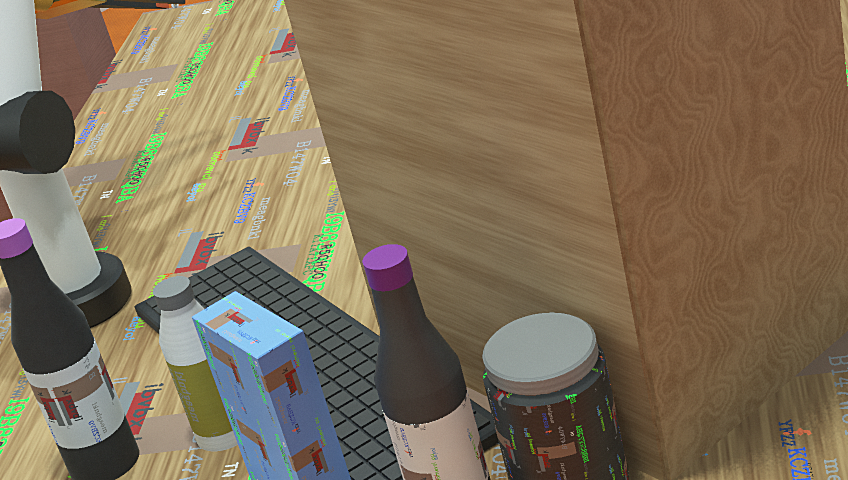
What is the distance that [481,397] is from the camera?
48.44 inches

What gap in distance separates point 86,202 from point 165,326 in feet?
1.802

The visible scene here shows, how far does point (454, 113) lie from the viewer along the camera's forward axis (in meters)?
1.063

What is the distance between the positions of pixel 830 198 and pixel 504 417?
306mm

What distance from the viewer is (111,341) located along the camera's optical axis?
143.7 cm

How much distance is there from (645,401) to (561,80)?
24.7 cm

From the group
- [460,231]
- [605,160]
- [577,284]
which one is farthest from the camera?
[460,231]

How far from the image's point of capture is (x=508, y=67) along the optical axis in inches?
38.94

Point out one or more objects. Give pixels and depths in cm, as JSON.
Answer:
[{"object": "jar", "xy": [553, 401], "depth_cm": 101.6}]

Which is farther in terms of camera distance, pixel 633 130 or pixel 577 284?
pixel 577 284

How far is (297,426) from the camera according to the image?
1053mm

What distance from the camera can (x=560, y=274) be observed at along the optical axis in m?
1.063

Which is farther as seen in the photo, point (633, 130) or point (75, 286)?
point (75, 286)

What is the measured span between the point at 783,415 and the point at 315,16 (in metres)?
0.457

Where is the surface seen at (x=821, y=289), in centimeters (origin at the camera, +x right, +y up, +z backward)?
(30.2, -3.8, -115.7)

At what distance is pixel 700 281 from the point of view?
1.054 metres

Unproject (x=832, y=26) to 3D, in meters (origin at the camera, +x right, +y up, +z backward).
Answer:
(0.290, 0.151, -1.079)

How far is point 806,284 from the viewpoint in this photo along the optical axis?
3.746 ft
